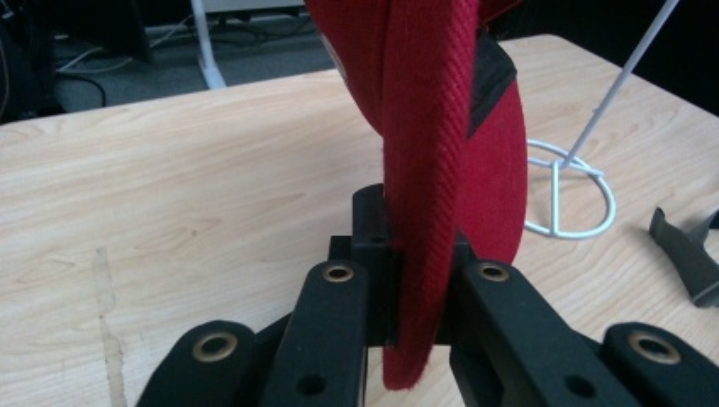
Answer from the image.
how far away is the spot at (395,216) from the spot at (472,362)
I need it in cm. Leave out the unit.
3.6
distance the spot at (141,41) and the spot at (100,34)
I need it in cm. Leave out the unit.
24.4
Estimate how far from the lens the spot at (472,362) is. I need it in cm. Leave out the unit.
7.6
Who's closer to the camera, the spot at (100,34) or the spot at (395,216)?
spot at (395,216)
